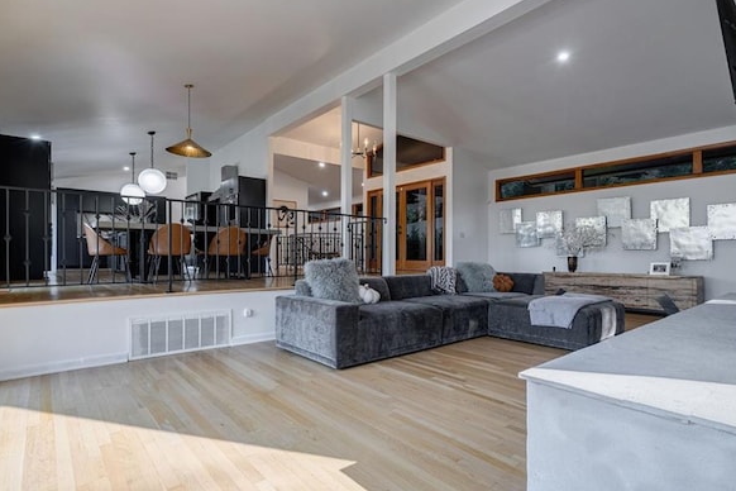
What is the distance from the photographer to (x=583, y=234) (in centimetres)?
719

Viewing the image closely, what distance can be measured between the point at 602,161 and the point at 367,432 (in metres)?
7.24

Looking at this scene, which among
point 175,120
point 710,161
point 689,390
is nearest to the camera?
point 689,390

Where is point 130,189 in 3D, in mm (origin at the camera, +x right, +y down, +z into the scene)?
(-5334, -1258, 9035)

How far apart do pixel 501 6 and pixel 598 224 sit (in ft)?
15.8

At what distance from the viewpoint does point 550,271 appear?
7.63 metres

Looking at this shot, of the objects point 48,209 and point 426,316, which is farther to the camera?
point 48,209

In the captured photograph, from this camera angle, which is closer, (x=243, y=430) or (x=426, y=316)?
(x=243, y=430)

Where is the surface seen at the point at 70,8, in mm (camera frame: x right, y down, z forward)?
(-2885, -2298, 3956)

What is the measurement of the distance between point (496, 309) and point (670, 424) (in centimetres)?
343

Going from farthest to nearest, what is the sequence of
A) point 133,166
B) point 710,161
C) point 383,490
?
point 133,166, point 710,161, point 383,490

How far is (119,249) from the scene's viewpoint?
204 inches

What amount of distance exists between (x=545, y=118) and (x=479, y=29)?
9.53 ft

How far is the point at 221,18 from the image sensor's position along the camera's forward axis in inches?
167

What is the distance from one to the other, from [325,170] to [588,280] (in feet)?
22.8

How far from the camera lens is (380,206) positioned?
29.7 feet

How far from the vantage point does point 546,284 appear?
7.18 metres

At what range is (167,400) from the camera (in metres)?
2.56

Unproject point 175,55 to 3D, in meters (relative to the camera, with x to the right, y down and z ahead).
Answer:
(-2.36, -2.34, 4.95)

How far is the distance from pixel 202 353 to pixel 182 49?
11.8ft

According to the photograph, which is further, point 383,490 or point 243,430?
point 243,430

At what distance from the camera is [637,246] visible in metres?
6.56

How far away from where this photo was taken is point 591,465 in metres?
1.25
